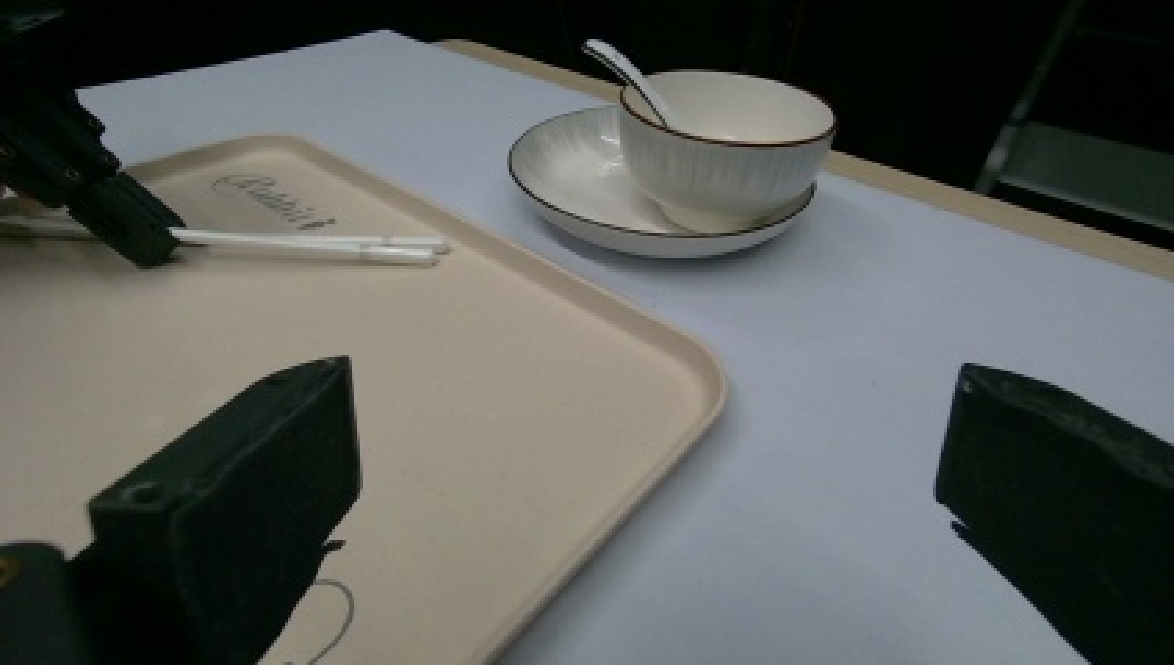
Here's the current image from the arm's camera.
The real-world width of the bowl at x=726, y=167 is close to 0.101 m.
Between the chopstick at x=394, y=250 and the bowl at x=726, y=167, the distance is 0.173 m.
